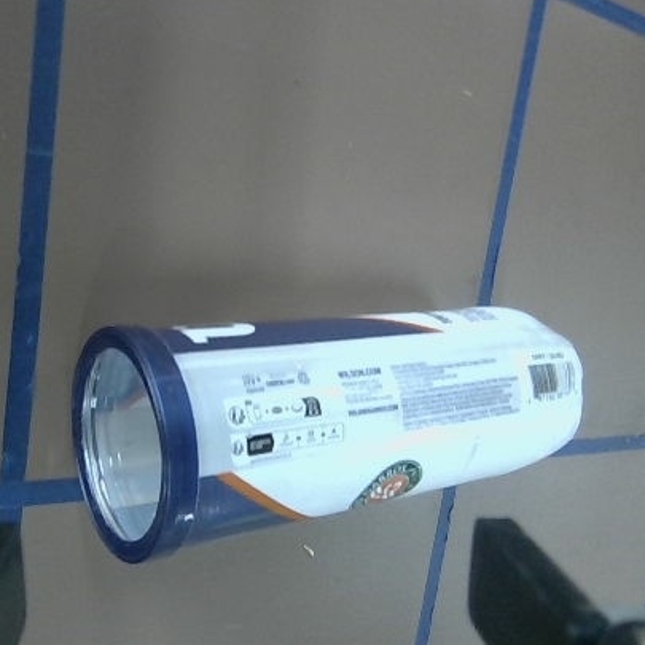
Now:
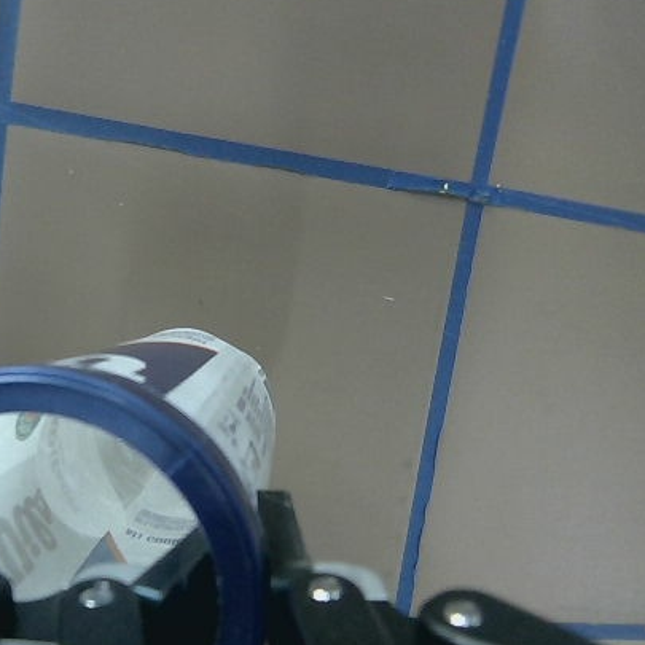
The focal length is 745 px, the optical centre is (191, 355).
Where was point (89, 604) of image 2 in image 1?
moved
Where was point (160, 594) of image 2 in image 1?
on the gripper
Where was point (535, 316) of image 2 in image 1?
[577, 124]
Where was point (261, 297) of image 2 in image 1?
[355, 82]
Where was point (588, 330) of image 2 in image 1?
[612, 142]
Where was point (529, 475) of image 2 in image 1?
[561, 292]
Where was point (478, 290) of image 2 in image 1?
[537, 92]
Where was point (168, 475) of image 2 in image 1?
moved
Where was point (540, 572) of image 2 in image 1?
hidden
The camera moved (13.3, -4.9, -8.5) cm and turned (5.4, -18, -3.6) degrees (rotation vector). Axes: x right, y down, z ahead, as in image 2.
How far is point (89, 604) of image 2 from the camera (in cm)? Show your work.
In image 1: it moved, so can't triangulate
Depth by eye ~ 11.0 cm
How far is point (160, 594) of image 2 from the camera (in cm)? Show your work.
In image 1: it moves with the camera, so can't triangulate
Depth by eye ~ 11.3 cm
